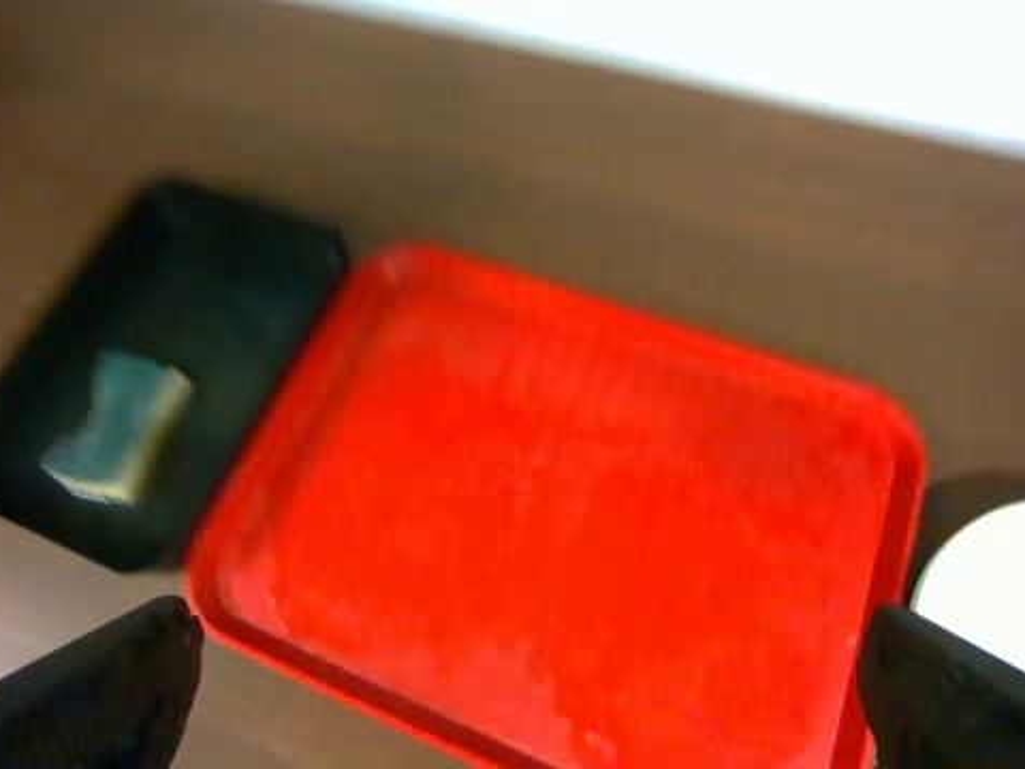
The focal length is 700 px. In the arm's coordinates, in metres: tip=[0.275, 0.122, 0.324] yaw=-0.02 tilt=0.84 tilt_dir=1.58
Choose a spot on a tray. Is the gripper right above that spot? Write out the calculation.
Tray: at (558, 530)
Going straight down, the gripper lands at: (551, 675)
Error right in the picture ≈ 0.005 m
Error up in the picture ≈ 0.085 m
Picture right, in the arm's axes = (cos(yaw), sin(yaw)) = (cos(-0.02), sin(-0.02)) = (1.000, -0.020)
Picture up, in the arm's axes = (-sin(yaw), cos(yaw)) = (0.020, 1.000)
Move = error right * picture right + error up * picture up = 0.005 * (1.000, -0.020) + 0.085 * (0.020, 1.000) = (0.007, 0.085) m
New position = tip + move = (0.275, 0.122) + (0.007, 0.085) = (0.282, 0.207) m
Distance to move = sqrt(0.007^2 + 0.085^2) = 0.085 m
Lined up (within 0.02 m)? 0.085 >= 0.02, so no
